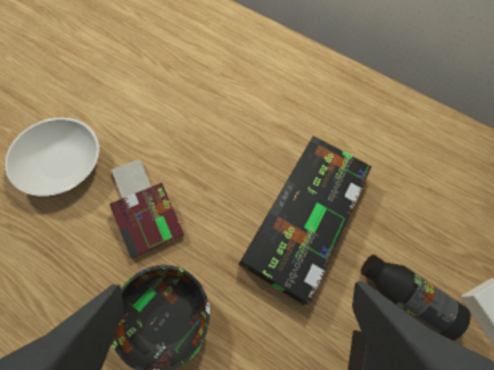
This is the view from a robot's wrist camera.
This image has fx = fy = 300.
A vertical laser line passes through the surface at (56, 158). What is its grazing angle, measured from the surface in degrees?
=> roughly 90 deg
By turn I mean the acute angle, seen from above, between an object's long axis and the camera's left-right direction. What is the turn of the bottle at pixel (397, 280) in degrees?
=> roughly 35 deg
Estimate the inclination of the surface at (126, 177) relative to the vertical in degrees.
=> roughly 90 deg
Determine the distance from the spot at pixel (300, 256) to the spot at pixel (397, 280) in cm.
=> roughly 11 cm
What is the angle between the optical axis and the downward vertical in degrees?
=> roughly 23 deg
